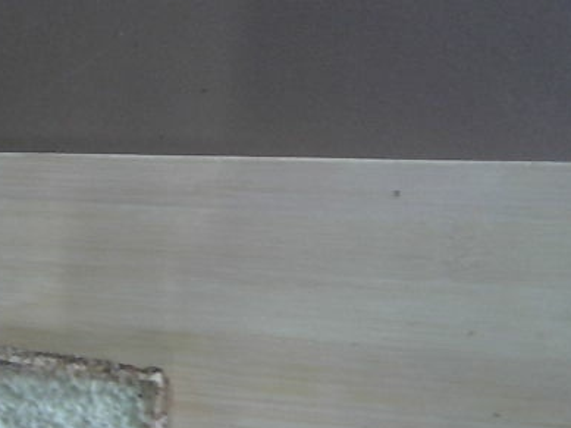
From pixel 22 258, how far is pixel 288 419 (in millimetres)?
101

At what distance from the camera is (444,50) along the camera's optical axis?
0.714ft

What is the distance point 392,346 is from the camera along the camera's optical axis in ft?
0.67

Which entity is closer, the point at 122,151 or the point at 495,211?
the point at 495,211

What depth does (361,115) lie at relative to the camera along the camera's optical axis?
0.22m

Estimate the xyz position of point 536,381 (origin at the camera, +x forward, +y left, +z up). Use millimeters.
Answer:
(200, -70, -47)

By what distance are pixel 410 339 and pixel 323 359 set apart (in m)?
0.03

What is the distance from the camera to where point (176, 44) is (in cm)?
22.8

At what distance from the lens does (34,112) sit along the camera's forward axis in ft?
0.77

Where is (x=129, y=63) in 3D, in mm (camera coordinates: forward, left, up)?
(230, 54, 52)

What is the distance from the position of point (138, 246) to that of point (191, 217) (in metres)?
0.02

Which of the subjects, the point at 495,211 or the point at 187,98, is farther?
the point at 187,98

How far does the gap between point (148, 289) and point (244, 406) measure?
4.7 centimetres

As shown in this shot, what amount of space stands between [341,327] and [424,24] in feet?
0.32

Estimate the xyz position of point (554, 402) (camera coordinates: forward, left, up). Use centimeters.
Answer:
(20.0, -7.5, -5.3)

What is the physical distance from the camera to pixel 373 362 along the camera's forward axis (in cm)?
20.5

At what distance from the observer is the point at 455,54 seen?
0.712 ft

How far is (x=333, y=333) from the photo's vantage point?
20.7 cm

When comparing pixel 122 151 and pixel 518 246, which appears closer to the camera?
pixel 518 246

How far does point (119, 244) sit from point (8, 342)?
0.05 m

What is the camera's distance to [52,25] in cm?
23.4
